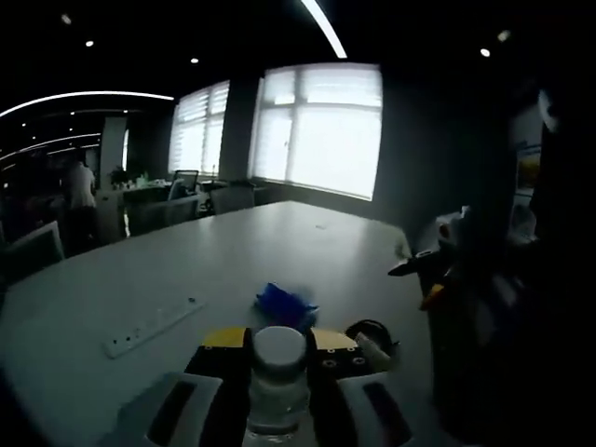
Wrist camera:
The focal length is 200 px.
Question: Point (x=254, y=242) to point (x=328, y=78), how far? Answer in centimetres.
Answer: It's about 224.2 cm.

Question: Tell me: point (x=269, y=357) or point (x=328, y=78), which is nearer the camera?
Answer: Point (x=269, y=357).

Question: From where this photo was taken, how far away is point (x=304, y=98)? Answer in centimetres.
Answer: Approximately 204.1 cm.

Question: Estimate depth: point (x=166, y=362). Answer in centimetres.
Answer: Point (x=166, y=362) sits about 25.8 cm away.

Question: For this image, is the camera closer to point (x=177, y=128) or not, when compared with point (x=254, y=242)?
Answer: Nope.

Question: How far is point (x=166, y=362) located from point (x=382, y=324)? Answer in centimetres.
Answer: Around 50.8 cm, point to point.

